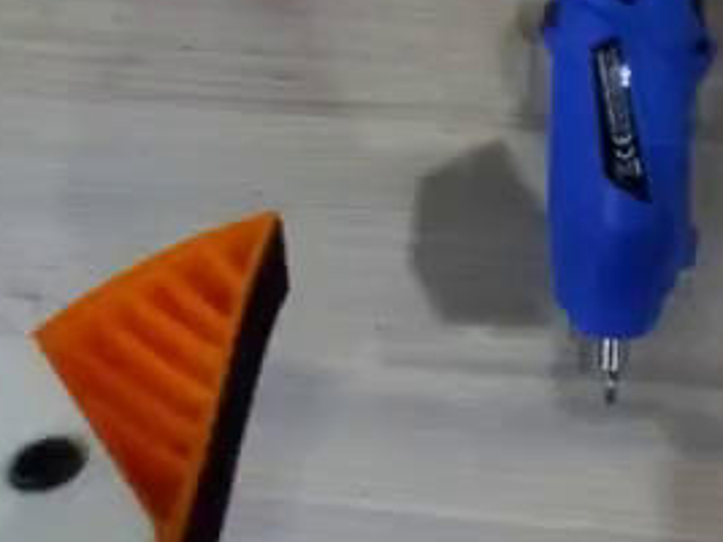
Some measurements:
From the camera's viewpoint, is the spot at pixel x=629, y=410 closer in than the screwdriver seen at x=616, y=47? no
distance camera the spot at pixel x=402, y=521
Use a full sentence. The photo places the spot at pixel x=402, y=521 at a depth of 38.4 cm.
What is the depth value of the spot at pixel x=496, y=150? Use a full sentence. The scene depth at the spot at pixel x=496, y=150 is 34.9 cm.
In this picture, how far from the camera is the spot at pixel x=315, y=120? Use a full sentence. The spot at pixel x=315, y=120 lies at roughly 36.2 cm from the camera.
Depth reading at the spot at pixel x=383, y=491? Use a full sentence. From where the picture was taken, the spot at pixel x=383, y=491 is about 38.3 cm away.
